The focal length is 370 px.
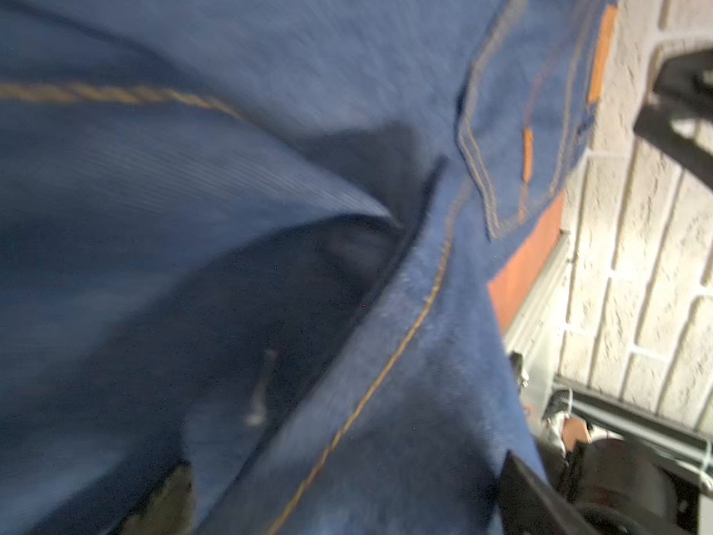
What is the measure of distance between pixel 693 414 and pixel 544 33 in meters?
0.642

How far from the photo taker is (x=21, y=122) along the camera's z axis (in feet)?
0.201

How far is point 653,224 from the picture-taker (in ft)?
1.539

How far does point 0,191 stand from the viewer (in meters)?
0.062

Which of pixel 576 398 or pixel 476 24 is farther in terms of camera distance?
pixel 576 398

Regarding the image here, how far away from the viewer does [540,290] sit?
0.436 metres

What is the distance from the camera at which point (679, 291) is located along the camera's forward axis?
0.494 metres

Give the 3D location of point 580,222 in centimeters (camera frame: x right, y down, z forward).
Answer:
(30.8, -5.8, 52.0)

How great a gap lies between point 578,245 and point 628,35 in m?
0.247

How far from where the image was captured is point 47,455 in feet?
0.250

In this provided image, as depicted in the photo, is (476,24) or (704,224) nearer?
(476,24)

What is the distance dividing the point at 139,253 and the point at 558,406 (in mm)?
740

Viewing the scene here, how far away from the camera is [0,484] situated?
71 mm

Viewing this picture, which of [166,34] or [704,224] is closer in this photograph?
[166,34]

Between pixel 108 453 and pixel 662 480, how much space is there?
33.3 centimetres

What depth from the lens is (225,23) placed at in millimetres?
77

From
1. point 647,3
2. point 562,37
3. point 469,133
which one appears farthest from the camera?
point 647,3

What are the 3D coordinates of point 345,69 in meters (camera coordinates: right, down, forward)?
(-0.003, -0.051, 0.102)

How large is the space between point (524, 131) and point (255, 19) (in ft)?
0.581

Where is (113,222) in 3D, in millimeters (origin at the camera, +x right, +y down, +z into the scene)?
(-50, -9, 76)

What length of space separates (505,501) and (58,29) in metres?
0.127

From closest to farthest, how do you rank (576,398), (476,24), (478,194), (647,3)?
(476,24)
(478,194)
(647,3)
(576,398)

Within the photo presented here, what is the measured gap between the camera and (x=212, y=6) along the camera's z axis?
7.4 cm
